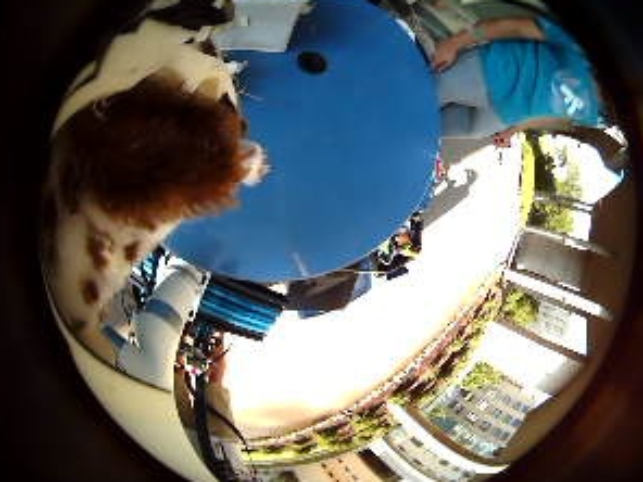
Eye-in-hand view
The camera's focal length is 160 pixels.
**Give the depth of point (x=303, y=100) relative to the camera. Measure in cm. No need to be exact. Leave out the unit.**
28

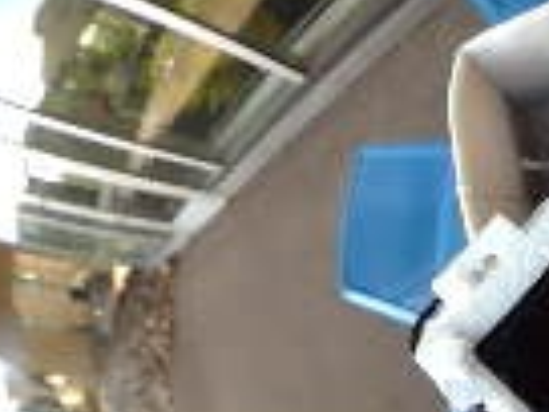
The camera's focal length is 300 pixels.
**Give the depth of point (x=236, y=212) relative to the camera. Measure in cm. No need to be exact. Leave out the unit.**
274

